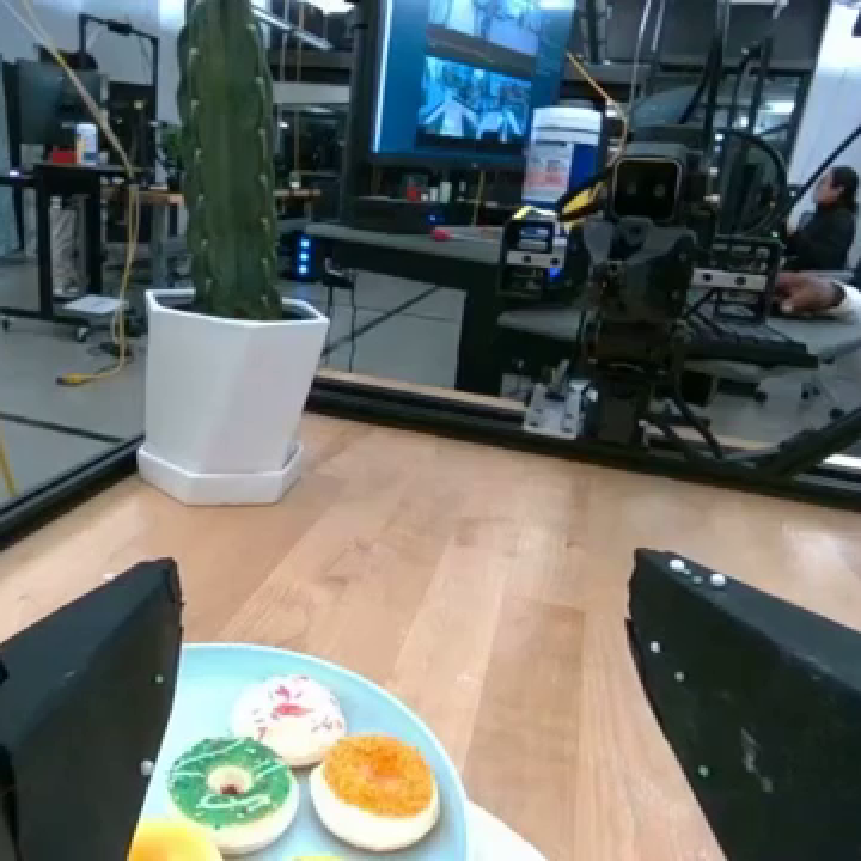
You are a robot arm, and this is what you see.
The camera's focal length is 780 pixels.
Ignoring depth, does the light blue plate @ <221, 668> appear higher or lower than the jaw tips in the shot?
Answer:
Lower
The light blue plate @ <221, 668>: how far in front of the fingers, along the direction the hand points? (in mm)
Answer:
210
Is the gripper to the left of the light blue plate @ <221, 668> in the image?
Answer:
No
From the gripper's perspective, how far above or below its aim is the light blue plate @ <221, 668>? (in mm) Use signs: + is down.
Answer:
171
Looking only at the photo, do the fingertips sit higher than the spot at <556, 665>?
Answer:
Yes
